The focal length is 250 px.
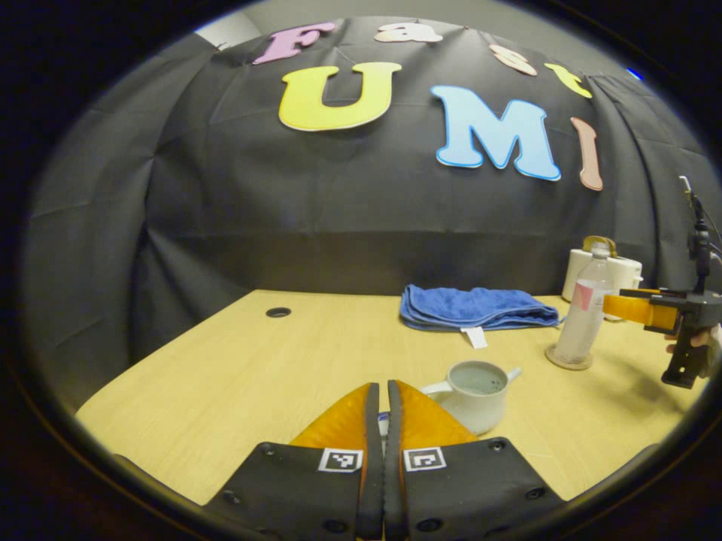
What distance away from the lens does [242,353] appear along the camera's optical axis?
1.098ft

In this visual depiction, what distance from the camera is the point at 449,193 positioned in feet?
1.814

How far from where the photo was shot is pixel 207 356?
30.9 centimetres

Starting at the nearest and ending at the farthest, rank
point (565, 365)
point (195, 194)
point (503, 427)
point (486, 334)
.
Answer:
point (503, 427), point (565, 365), point (486, 334), point (195, 194)

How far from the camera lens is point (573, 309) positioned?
0.248 metres

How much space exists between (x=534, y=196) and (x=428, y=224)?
13.27 inches

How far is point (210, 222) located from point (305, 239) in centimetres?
29.3

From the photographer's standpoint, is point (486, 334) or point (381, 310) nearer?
point (486, 334)

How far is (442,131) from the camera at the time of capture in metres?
0.513

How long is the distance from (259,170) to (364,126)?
29.8 cm

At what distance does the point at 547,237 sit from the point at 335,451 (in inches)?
29.69

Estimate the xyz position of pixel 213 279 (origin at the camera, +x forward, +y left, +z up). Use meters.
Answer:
(0.644, 0.454, -0.026)

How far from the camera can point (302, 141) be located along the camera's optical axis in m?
0.525

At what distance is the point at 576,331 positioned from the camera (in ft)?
0.779

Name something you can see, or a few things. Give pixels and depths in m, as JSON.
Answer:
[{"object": "white teapot", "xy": [473, 394], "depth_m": 0.161}, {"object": "folded blue towel", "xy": [473, 308], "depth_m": 0.460}, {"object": "bottle", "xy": [583, 318], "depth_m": 0.228}, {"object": "wooden table", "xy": [259, 376], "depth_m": 0.279}]

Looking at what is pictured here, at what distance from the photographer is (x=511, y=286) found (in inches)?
23.23

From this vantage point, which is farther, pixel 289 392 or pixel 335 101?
pixel 335 101

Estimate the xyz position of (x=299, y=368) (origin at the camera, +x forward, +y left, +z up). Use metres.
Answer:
(0.309, 0.089, -0.157)
